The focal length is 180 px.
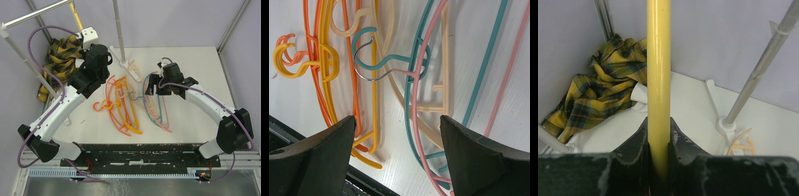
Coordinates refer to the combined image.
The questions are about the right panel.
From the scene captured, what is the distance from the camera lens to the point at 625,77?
0.573 meters

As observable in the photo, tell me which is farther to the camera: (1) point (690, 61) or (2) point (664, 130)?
(1) point (690, 61)

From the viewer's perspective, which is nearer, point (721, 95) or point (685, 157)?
point (685, 157)

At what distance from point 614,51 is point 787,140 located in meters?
0.623

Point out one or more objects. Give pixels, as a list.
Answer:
- yellow hanger (658, 61)

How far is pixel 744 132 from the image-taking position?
0.556 m

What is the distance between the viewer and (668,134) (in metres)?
0.093

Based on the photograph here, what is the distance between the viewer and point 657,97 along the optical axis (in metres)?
0.088

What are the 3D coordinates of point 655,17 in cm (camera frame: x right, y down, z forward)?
(-0.6, -3.8, 8.3)

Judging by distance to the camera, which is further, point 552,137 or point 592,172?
point 552,137

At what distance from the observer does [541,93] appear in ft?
1.610

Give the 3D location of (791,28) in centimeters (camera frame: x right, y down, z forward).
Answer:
(18.7, -10.6, 27.3)

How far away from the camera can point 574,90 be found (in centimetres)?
52.7

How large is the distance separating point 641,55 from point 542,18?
28.5cm

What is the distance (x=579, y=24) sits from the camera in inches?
20.73

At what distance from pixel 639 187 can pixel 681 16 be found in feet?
1.791

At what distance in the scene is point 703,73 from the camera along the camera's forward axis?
663mm

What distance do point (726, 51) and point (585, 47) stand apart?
463 mm
